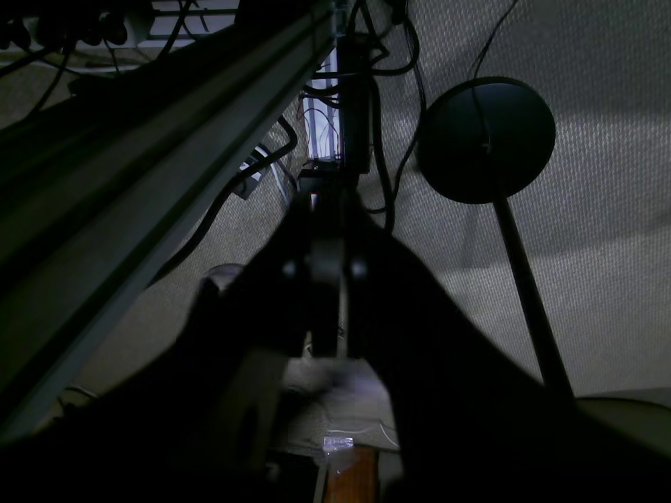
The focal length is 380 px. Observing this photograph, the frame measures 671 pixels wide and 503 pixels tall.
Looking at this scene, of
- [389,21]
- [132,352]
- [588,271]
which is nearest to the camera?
[389,21]

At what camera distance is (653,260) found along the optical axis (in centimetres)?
73.8

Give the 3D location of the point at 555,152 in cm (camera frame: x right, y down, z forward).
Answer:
(36.6, -16.5, 63.9)

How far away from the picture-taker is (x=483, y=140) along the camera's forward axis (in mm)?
627

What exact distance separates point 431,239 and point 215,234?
482 mm

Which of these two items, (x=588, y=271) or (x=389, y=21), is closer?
(x=389, y=21)

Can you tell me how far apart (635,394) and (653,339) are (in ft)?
0.747

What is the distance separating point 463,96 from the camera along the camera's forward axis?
1.947ft

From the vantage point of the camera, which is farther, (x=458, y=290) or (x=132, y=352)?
(x=132, y=352)

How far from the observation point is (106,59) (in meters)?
0.653

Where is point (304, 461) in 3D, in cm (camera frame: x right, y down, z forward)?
(-13.0, 87.7, 159.5)

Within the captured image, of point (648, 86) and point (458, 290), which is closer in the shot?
point (648, 86)

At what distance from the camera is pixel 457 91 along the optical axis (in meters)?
0.593

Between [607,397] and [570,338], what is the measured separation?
280 mm

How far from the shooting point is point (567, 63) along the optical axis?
55.6 centimetres

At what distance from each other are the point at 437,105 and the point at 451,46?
84mm

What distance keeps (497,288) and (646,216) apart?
0.293 meters

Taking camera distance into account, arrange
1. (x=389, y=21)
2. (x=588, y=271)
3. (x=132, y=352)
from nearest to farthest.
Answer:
(x=389, y=21) < (x=588, y=271) < (x=132, y=352)

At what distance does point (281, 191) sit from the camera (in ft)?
2.546

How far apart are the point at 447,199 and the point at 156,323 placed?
905 mm

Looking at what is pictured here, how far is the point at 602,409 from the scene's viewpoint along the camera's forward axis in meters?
1.006

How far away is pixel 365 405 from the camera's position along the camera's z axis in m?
1.277

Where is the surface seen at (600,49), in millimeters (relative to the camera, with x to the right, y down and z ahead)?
(374, -286, 540)
